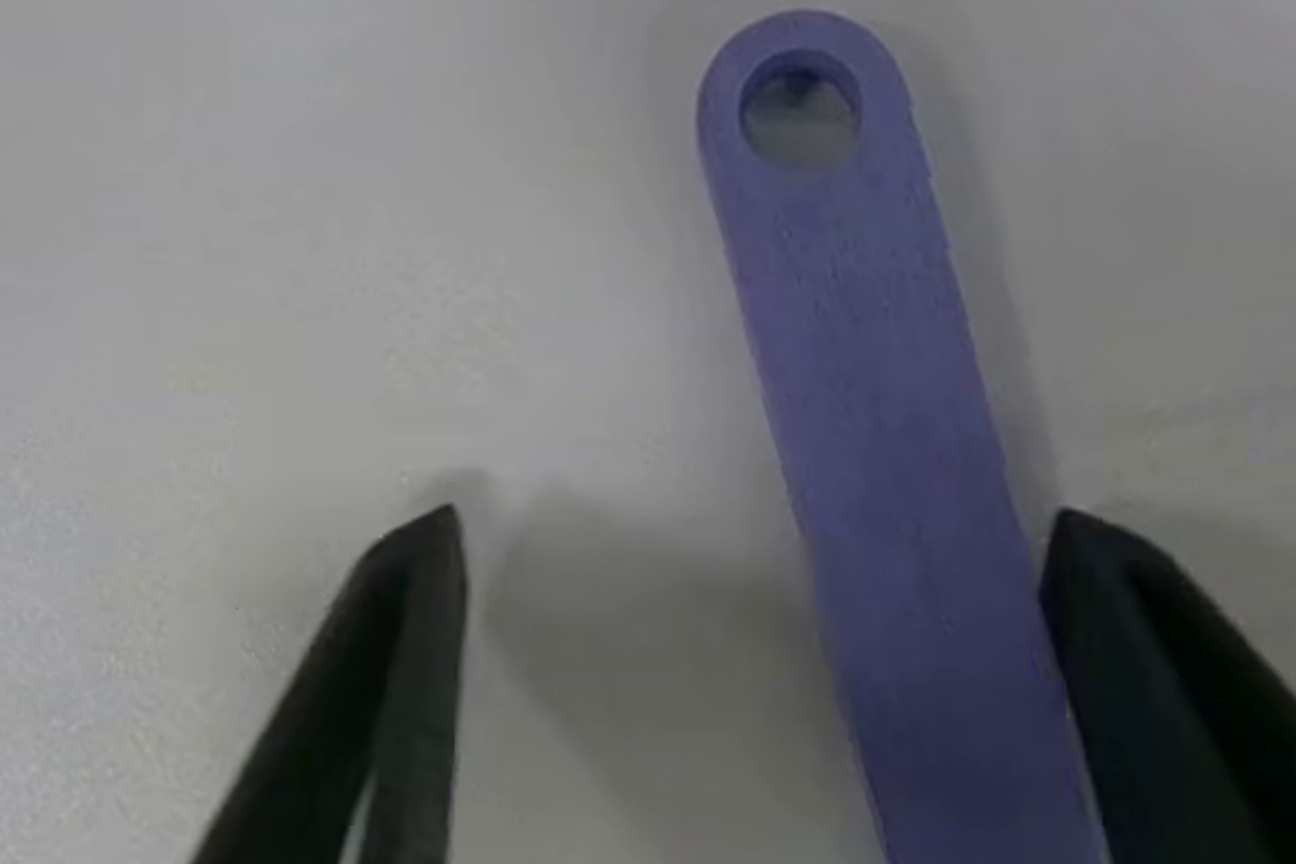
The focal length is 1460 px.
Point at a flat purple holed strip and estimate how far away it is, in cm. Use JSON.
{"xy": [905, 529], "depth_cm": 12.4}
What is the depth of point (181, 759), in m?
0.137
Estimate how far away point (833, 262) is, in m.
0.124
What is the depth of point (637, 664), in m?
0.135
